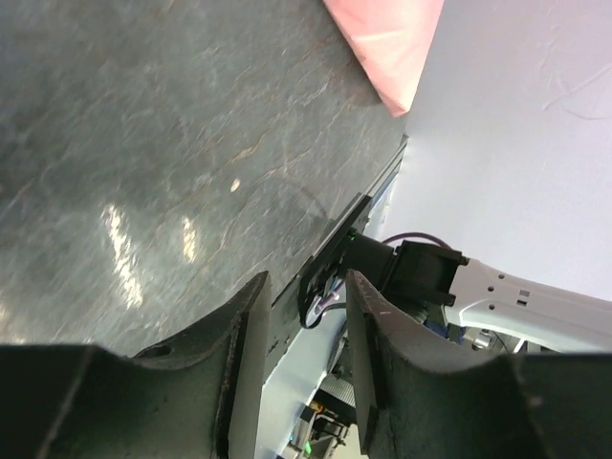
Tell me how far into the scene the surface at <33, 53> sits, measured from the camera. About 0.088 m.
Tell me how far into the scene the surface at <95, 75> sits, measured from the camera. About 0.104 m.
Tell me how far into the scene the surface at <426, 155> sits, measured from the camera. About 0.678 m.
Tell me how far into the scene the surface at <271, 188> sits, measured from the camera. About 0.238 m.
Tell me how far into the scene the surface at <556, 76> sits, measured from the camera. About 0.529 m.
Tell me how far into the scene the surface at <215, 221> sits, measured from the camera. About 0.192 m.
